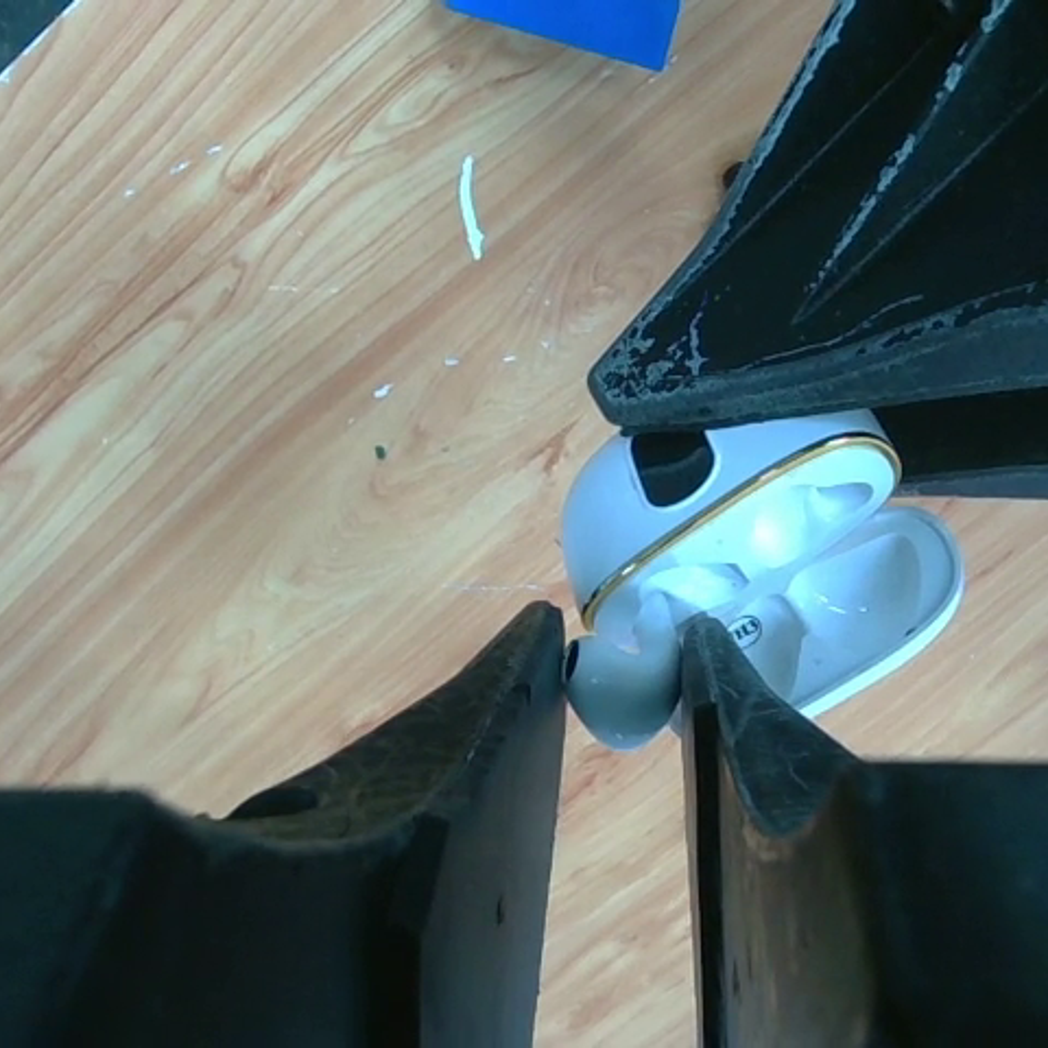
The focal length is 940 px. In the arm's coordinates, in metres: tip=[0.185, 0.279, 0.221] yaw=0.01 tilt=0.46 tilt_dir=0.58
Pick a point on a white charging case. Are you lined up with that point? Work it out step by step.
White charging case: pixel (780, 546)
Where the gripper would land: (621, 631)
Gap right in the picture: about 0.021 m
Gap up in the picture: about 0.018 m
Picture right, in the arm's axes = (cos(yaw), sin(yaw)) = (cos(0.01), sin(0.01)) = (1.000, 0.010)
Picture up, in the arm's axes = (-sin(yaw), cos(yaw)) = (-0.010, 1.000)
Move = gap right * picture right + gap up * picture up = 0.021 * (1.000, 0.010) + 0.018 * (-0.010, 1.000) = (0.021, 0.018) m
Goal = tip + move = (0.185, 0.279) + (0.021, 0.018) = (0.206, 0.297) m
Length of the move = sqrt(0.021^2 + 0.018^2) = 0.028 m
Lined up (within 0.02 m)? 0.028 >= 0.02, so no
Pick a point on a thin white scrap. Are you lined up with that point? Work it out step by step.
Thin white scrap: pixel (466, 184)
Where the gripper would land: (621, 631)
Gap right in the picture: about 0.023 m, after correcting for the viewing angle (in raw pixels, the point is left of the landing spot)
Gap up in the picture: about 0.012 m
Picture right, in the arm's axes = (cos(yaw), sin(yaw)) = (cos(0.01), sin(0.01)) = (1.000, 0.010)
Picture up, in the arm's axes = (-sin(yaw), cos(yaw)) = (-0.010, 1.000)
Move = gap right * picture right + gap up * picture up = 0.023 * (1.000, 0.010) + 0.012 * (-0.010, 1.000) = (0.023, 0.012) m
Goal = tip + move = (0.185, 0.279) + (0.023, 0.012) = (0.208, 0.291) m
Length of the move = sqrt(0.023^2 + 0.012^2) = 0.026 m
Lined up (within 0.02 m)? 0.026 >= 0.02, so no
